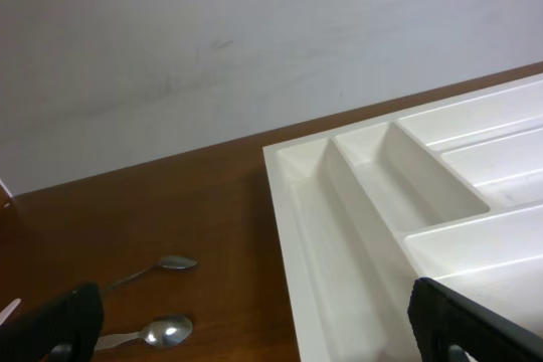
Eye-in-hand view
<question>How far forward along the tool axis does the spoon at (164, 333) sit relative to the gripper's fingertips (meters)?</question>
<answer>0.123</answer>
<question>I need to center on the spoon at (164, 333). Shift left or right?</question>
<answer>left</answer>
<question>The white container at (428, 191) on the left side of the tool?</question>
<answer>Nope.</answer>
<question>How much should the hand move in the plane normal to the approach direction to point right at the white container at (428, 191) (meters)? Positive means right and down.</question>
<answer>[0.183, 0.091]</answer>
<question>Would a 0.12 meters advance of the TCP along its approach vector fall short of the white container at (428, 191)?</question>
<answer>Yep.</answer>
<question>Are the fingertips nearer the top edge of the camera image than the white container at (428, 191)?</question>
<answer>Nope.</answer>
